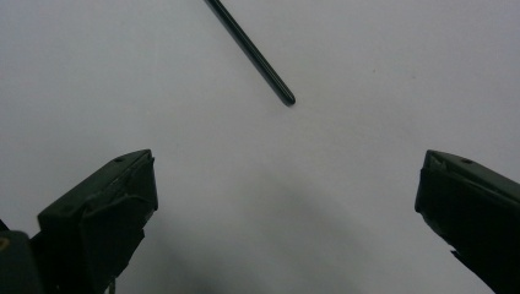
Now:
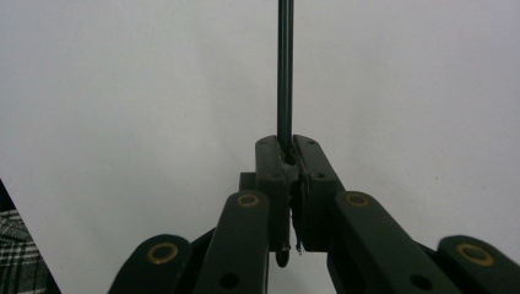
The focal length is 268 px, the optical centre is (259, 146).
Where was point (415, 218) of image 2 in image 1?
[357, 108]
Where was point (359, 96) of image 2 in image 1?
[302, 0]
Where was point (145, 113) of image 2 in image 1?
[75, 22]
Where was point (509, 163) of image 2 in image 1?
[435, 55]
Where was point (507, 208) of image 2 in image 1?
[433, 93]
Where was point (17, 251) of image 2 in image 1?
out of view
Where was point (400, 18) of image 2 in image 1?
out of view
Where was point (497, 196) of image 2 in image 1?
[425, 84]
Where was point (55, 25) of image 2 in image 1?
out of view
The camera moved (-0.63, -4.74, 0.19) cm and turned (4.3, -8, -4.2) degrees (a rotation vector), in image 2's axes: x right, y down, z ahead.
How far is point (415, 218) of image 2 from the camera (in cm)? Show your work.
In image 1: (357, 108)
Lens distortion: small
Corrected for the turn = (357, 108) rotated by (-4.3, 8, 4.2) degrees = (403, 136)
Parallax in y = 136 - 218 = -82 px
Pixels from centre = 136 - 146 = -10 px
Depth = (focal length · move down - pixels from centre · move ahead) / parallax = (268 · (-4.74) - (-10) · 0.19) / (-82) = (-1270.32 - (-1.9)) / (-82) = -1268.42 / (-82) = 15.5 cm
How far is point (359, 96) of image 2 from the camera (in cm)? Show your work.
In image 1: (302, 0)
Lens distortion: small
Corrected for the turn = (302, 0) rotated by (-4.3, 8, 4.2) degrees = (349, 25)
Parallax in y = 25 - 96 = -71 px
Pixels from centre = 25 - 146 = -121 px
Depth = (focal length · move down - pixels from centre · move ahead) / parallax = (268 · (-4.74) - (-121) · 0.19) / (-71) = (-1270.32 - (-22.99)) / (-71) = -1247.33 / (-71) = 17.6 cm
